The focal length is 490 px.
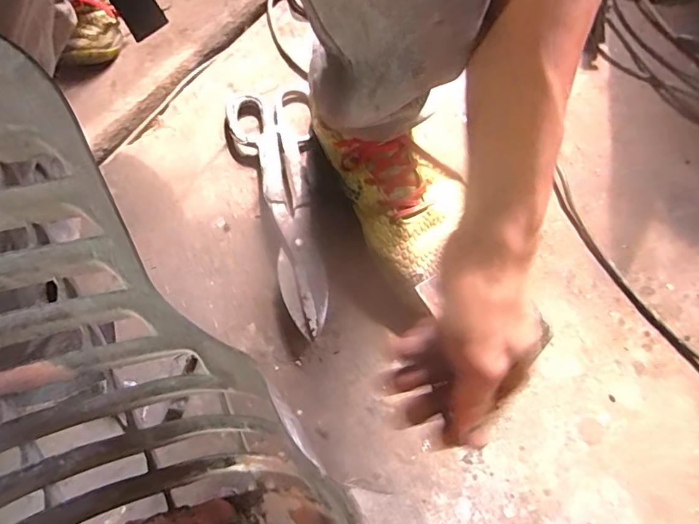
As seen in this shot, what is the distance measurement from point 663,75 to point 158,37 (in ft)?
2.036

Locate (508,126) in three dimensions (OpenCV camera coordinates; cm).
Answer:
(8.2, -7.0, 24.9)

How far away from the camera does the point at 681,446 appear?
403 mm

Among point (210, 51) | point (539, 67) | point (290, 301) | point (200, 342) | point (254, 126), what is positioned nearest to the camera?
point (539, 67)

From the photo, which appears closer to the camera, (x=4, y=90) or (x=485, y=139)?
(x=4, y=90)

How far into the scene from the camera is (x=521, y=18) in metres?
0.236

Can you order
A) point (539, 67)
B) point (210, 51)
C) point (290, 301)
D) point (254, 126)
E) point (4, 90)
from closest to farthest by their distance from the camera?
point (4, 90), point (539, 67), point (290, 301), point (254, 126), point (210, 51)

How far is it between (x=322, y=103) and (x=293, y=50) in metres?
0.290

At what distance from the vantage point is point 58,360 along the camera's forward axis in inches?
10.23

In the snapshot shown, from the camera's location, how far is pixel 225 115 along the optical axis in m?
0.544

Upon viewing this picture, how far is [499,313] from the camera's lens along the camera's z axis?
0.837 ft

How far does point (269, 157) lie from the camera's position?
0.512 m

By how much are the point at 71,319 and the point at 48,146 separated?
9.0cm

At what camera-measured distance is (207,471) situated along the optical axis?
0.301 m

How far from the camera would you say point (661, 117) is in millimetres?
550

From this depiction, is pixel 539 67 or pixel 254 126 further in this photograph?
pixel 254 126

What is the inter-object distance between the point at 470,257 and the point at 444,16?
4.70 inches

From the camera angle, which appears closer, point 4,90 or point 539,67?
point 4,90

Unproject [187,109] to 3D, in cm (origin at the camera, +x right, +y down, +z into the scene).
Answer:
(-18.3, -17.2, 55.6)

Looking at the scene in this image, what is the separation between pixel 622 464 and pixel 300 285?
0.310 m

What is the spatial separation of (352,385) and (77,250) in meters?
0.263

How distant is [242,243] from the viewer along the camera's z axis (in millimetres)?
487

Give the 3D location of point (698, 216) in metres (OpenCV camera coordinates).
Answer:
(0.369, -0.048, 0.506)
